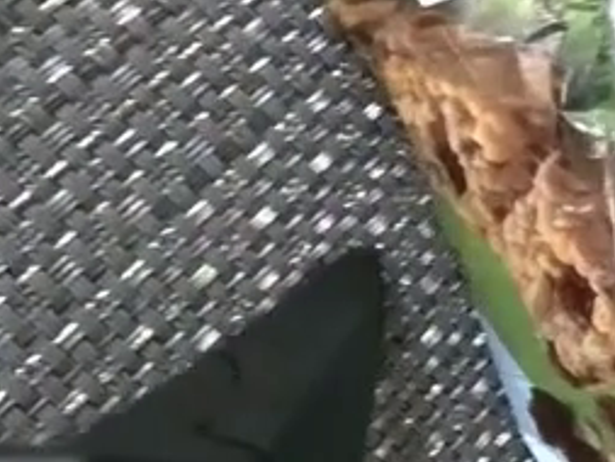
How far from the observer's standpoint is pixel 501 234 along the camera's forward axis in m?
0.089

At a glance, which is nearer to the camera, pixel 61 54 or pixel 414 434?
pixel 61 54

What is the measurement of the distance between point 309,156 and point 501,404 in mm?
48

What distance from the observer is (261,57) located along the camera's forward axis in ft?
0.323

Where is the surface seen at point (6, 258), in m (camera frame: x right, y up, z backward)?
(-0.032, -0.003, -0.092)

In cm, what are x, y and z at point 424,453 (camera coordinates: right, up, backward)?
(1.7, -3.2, -11.5)

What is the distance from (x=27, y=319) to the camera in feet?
0.308

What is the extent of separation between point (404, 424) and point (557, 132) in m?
0.050

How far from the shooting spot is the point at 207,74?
0.319ft

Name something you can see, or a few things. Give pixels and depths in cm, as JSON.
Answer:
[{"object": "purple-topped bar", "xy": [499, 130], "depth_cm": 8.5}]

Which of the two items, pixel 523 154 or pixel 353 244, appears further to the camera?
pixel 353 244

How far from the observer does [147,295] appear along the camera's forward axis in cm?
9.7

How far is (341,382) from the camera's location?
0.270ft

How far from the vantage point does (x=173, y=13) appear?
9.5cm

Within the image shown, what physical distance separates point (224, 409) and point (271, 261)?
3.5 centimetres

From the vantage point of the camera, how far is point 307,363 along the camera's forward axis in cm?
7.5

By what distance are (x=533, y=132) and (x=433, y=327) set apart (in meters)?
0.038

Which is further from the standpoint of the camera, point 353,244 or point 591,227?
point 353,244
